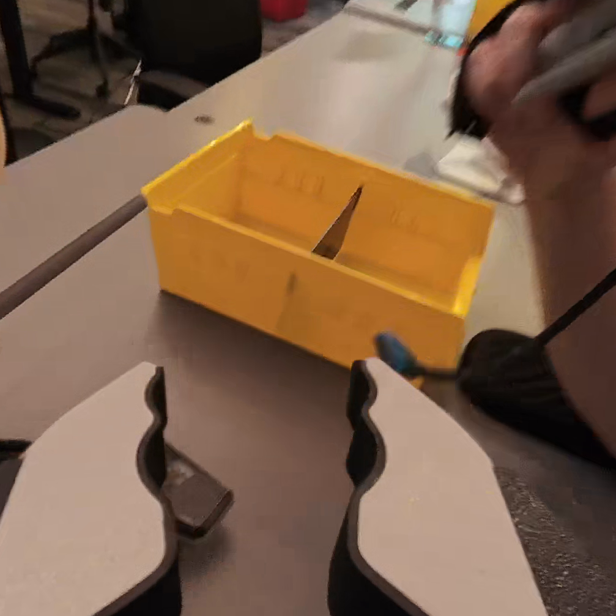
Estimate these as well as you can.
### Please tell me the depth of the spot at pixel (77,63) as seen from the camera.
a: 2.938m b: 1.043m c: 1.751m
a: 2.938m

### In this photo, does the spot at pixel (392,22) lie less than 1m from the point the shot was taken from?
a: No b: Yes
a: No

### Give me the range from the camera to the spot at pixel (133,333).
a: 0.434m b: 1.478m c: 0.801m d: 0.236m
a: 0.434m

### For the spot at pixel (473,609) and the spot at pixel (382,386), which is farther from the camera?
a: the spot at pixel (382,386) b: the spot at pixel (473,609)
a: the spot at pixel (382,386)

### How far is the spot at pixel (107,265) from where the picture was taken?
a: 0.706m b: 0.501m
b: 0.501m

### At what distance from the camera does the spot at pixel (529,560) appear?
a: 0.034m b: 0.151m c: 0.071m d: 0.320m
c: 0.071m

